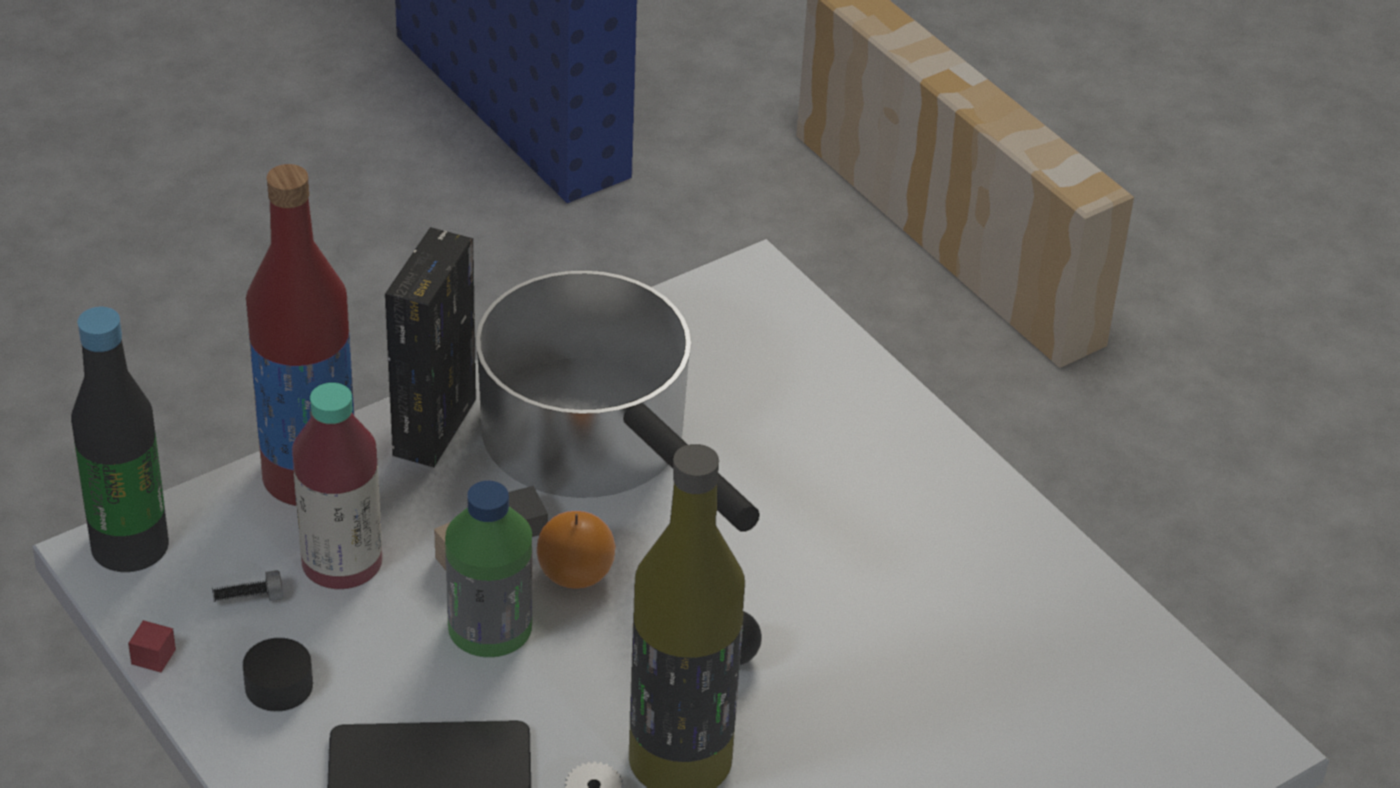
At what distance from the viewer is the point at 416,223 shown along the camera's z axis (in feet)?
11.940

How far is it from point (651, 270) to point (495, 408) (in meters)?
1.375

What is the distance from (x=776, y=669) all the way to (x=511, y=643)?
0.200 metres

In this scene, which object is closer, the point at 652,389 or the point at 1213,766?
the point at 1213,766

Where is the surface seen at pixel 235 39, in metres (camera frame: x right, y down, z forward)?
(-0.644, -0.491, 3.918)

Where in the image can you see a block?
(152, 646)

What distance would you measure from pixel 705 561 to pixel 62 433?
1.625m

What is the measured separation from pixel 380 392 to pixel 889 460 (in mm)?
1232

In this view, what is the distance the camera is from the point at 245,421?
132.11 inches

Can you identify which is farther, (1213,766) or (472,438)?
(472,438)

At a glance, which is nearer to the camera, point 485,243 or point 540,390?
point 540,390

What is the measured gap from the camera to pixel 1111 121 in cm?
385.8

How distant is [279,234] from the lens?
2.073 meters

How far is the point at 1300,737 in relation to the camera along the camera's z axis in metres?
2.094

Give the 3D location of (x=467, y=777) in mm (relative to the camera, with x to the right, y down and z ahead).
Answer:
(-166, 275, 2025)

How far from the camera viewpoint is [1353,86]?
155.13 inches

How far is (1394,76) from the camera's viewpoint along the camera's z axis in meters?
3.962

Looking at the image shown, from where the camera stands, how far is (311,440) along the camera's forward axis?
2083mm
